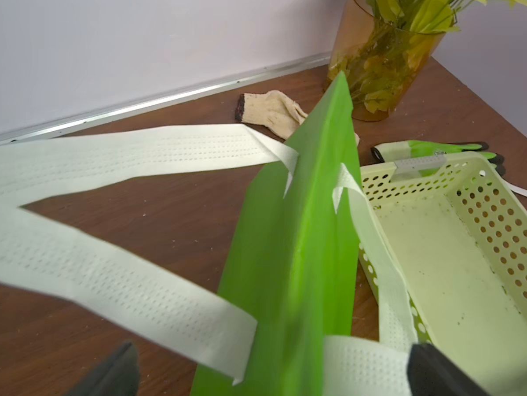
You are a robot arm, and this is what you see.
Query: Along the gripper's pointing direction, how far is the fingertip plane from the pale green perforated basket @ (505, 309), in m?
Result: About 0.210 metres
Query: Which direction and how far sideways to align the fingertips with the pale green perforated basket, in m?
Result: Right 0.308 metres
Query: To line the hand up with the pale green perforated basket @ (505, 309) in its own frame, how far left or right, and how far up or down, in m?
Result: Right 0.308 metres and down 0.228 metres
